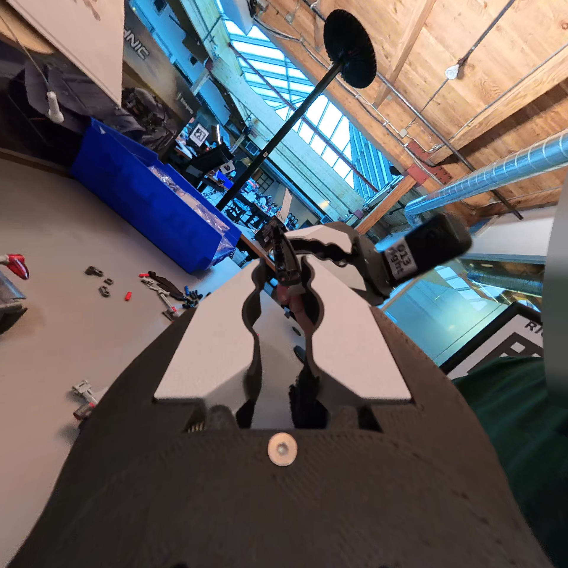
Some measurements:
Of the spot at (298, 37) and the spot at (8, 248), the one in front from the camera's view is the spot at (8, 248).
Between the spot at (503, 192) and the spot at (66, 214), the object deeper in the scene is the spot at (503, 192).
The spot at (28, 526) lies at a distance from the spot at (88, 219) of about 36.0 cm.
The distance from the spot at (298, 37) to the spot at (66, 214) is 514.7 cm.
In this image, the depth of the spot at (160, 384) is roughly 6.6 cm.
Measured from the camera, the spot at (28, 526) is 12.0 cm away.
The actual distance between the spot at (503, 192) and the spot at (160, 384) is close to 458.7 cm.
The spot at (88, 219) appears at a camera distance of 35.5 cm.
